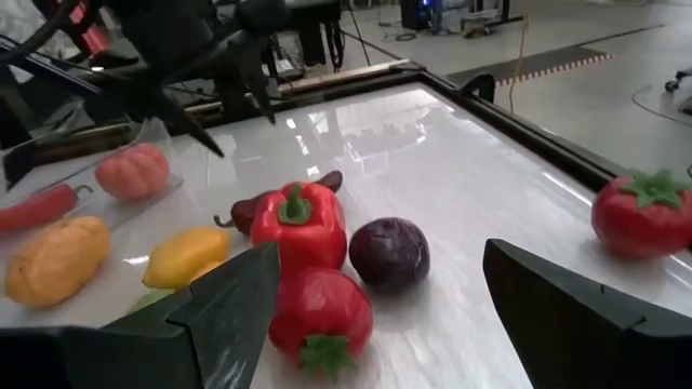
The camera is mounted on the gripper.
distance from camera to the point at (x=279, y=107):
63.9 cm.
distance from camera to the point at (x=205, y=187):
45.8 cm.
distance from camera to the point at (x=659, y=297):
25.3 cm.
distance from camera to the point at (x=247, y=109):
63.0 cm.
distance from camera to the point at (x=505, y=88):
253.3 cm.
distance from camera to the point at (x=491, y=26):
378.0 cm.
